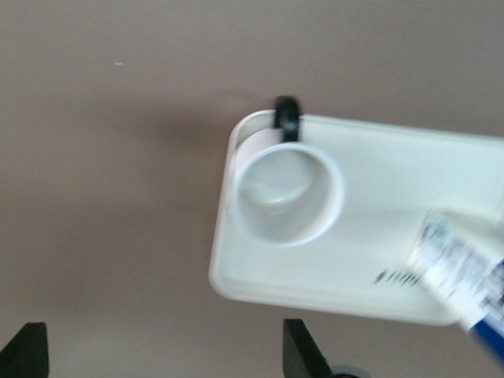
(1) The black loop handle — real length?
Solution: approximately 4.0 centimeters
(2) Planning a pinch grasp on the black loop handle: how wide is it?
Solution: approximately 2.1 centimeters
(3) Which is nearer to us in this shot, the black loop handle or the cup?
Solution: the black loop handle
